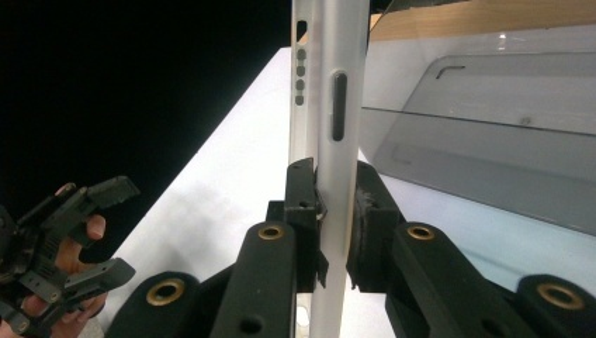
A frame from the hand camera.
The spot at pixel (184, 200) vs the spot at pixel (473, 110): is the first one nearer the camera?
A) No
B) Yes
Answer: A) No
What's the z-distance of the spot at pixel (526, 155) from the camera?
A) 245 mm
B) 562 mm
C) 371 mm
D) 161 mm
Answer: D) 161 mm
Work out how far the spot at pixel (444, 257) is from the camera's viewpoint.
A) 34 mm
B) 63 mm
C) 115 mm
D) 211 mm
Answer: B) 63 mm
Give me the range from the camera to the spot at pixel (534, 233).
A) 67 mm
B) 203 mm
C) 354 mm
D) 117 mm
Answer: B) 203 mm
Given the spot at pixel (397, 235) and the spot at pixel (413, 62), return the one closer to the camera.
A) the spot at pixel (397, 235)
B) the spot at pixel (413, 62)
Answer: A) the spot at pixel (397, 235)
